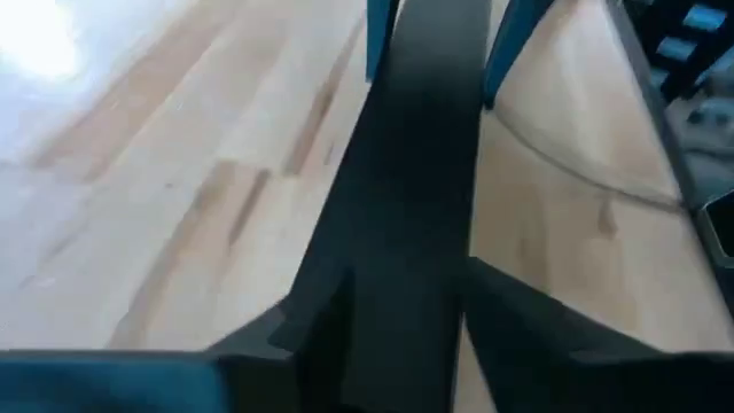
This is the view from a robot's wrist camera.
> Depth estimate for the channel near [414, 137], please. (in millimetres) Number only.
124
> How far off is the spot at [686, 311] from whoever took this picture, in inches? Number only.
7.5
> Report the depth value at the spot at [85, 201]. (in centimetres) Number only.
16.6
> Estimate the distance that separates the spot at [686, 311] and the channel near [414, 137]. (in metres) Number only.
0.181
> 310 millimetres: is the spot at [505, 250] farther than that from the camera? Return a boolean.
False
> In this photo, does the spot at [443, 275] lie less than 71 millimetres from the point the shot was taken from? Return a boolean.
False
